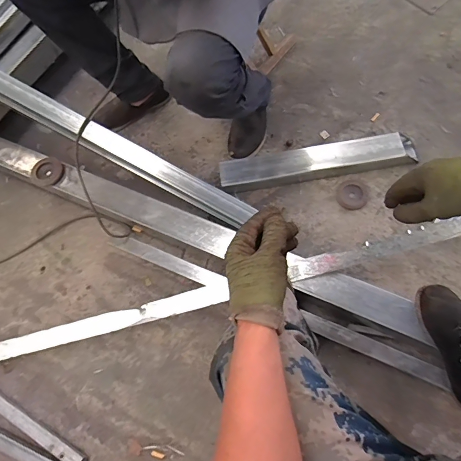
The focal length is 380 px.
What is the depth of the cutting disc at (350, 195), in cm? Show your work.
Edges: (335, 195), (368, 195)
Actual size: about 9.2 cm
Apparent size = 368 - 335 = 33 px
Depth = focal length * actual size / apparent size = 380 * 9.2 / 33 = 105.9 cm
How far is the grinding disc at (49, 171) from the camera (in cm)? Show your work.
Edges: (30, 173), (64, 173)
Actual size: about 10.0 cm
Apparent size = 64 - 30 = 34 px
Depth = focal length * actual size / apparent size = 380 * 10.0 / 34 = 111.8 cm
